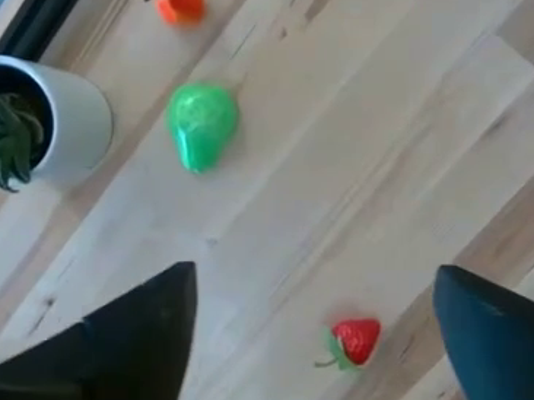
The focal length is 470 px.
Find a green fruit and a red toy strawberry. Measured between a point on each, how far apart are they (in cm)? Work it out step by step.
Green fruit: pixel (202, 113), depth ~ 31.7 cm
Red toy strawberry: pixel (350, 336), depth ~ 32.1 cm
Gap across the image ~ 18.1 cm
Depth gap = 32.1 - 31.7 = 0.4 cm
Straight-line distance = sqrt(gap across the image**2 + depth gap**2) = sqrt(18.1**2 + 0.4**2) = 18.1 cm
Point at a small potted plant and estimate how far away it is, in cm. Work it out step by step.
Position in the image: (26, 118)
Opposite edges: (9, 191), (40, 65)
Apparent span = sqrt((40 - 9)**2 + (191 - 65)**2) = 130 px
Physical span ~ 7.6 cm
Depth = focal length * physical span / apparent span = 470 * 7.6 / 130 = 27.5 cm
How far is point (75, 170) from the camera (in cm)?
32.4
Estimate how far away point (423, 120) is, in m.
0.316
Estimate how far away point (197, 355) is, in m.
0.364
